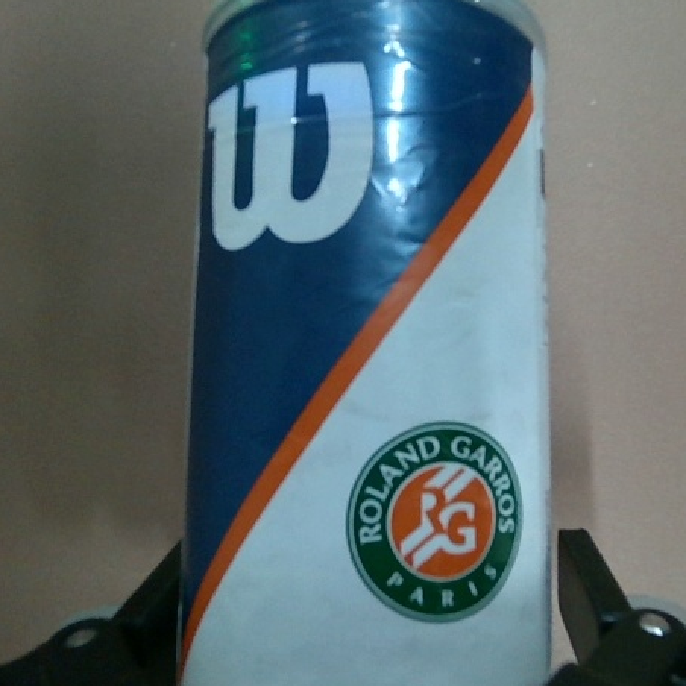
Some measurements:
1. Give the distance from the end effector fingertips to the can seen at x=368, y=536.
7 cm.
